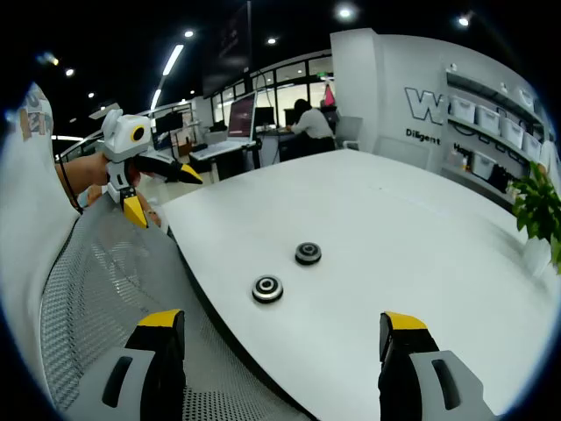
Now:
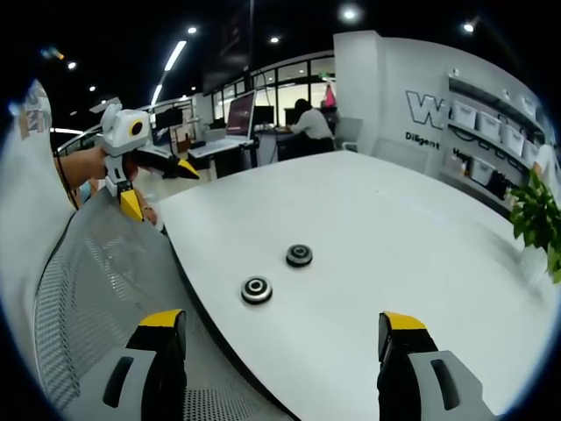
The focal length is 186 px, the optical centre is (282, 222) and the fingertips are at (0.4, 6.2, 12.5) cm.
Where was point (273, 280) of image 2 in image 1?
[284, 278]
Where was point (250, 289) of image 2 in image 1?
[261, 288]
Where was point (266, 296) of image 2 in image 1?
[277, 295]
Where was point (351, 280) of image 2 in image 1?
[359, 277]
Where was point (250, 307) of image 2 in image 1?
[261, 306]
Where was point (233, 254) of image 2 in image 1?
[241, 254]
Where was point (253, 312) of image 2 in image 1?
[264, 311]
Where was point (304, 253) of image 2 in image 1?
[313, 251]
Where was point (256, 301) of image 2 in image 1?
[267, 300]
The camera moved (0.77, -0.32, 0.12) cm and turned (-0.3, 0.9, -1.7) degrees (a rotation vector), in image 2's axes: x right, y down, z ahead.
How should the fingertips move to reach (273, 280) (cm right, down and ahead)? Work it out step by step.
Match in image 1: (284, 278)
Lens distortion: small
Without the rotation = (284, 278) rotated by (0.3, -0.9, 1.7) degrees = (279, 277)
Shift in x = 279 - 273 = 6 px, too small to triangulate
Depth ≈ 27.4 cm
Right of the camera ≈ -1.4 cm
Down from the camera ≈ 8.8 cm
From the fingertips = (right, down, depth) - fingertips = (-1.4, 8.8, 27.4) - (0.4, 6.2, 12.5) = (-1.8, 2.6, 14.9) cm
Between the fingers? no
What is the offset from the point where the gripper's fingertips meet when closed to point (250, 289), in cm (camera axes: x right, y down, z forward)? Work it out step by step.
Match in image 1: (261, 288)
Lens distortion: small
Without the rotation = (261, 288) rotated by (0.3, -0.9, 1.7) degrees = (256, 286)
Shift in x = 256 - 250 = 6 px, too small to triangulate
Depth ≈ 23.5 cm
Right of the camera ≈ -4.4 cm
Down from the camera ≈ 9.0 cm
From the fingertips = (right, down, depth) - fingertips = (-4.4, 9.0, 23.5) - (0.4, 6.2, 12.5) = (-4.8, 2.8, 11.0) cm
Between the fingers? no
